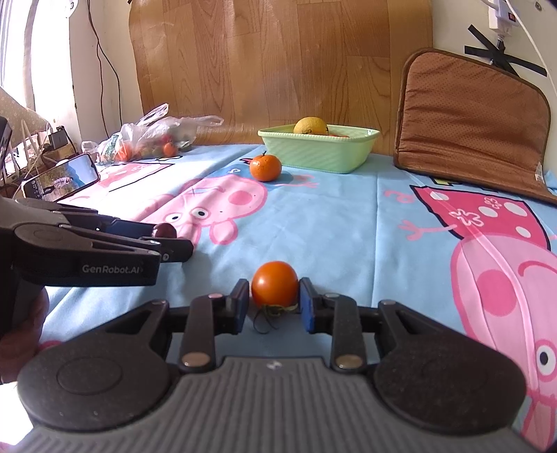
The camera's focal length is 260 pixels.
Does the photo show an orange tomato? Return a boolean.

True

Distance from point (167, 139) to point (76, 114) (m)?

~0.412m.

